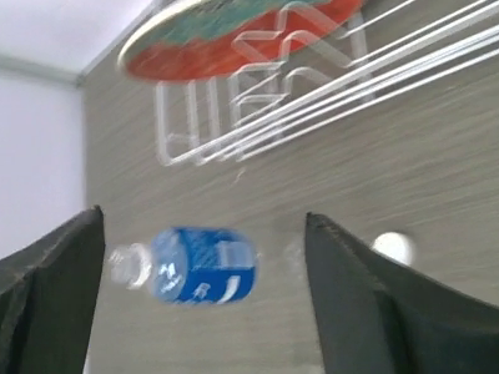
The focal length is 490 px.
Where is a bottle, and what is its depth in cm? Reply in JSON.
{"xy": [192, 264], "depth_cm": 36.9}
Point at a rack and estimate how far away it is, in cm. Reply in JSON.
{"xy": [398, 46], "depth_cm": 42.5}
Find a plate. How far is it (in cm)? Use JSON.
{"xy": [184, 45], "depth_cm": 45.4}
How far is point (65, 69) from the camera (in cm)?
101.3
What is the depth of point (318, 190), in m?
0.484
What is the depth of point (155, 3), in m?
0.810
